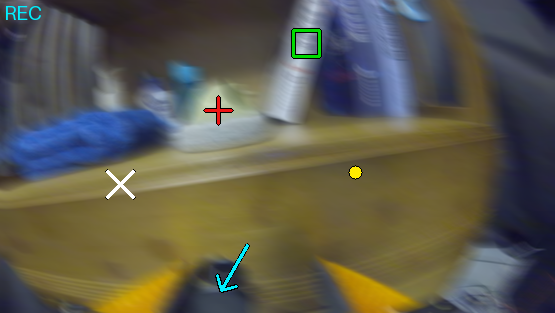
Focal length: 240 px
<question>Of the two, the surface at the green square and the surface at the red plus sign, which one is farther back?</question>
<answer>The surface at the green square.</answer>
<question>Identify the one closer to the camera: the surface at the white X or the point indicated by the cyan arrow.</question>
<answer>The point indicated by the cyan arrow.</answer>
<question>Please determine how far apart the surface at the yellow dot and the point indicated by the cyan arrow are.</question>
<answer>11.5 cm.</answer>
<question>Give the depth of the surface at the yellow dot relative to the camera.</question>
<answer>14.9 cm.</answer>
